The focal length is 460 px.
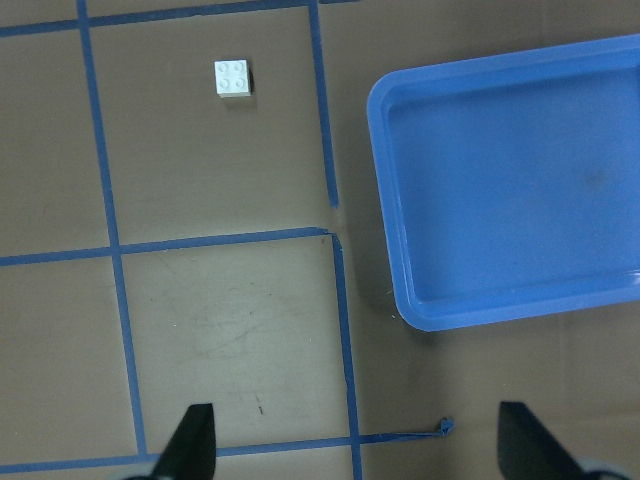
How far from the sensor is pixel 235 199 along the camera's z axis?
1.651ft

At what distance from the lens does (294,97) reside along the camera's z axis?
494 millimetres

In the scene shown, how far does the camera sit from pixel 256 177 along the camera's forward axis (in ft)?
1.645

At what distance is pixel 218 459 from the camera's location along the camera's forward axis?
52.7cm

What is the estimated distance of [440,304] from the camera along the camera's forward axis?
0.508 meters

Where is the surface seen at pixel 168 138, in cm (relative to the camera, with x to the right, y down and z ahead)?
(-16.8, -10.9, 49.8)

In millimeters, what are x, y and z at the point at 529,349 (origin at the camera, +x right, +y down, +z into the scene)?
(230, 123, 517)

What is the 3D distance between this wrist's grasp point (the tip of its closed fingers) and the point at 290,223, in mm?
357

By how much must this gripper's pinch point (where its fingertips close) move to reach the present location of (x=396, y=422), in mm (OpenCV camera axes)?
(70, 149, 364)

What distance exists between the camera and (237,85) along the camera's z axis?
48.0 centimetres

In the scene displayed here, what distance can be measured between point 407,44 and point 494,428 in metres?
0.436

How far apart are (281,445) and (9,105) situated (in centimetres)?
47.8

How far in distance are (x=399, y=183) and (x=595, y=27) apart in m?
0.264

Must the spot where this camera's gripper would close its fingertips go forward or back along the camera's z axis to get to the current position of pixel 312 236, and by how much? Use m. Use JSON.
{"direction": "forward", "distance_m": 0.346}

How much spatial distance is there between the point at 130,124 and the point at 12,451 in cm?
39.7

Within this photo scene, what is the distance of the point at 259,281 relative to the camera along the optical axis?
0.511 meters

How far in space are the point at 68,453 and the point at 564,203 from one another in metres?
0.622

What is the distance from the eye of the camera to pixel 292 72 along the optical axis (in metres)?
0.492

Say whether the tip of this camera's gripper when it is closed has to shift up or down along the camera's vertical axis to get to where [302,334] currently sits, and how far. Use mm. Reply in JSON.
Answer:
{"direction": "down", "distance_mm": 48}

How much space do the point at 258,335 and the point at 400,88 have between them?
0.998 ft

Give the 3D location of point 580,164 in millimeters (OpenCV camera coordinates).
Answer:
(276, -81, 498)

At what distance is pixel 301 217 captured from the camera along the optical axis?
1.656ft
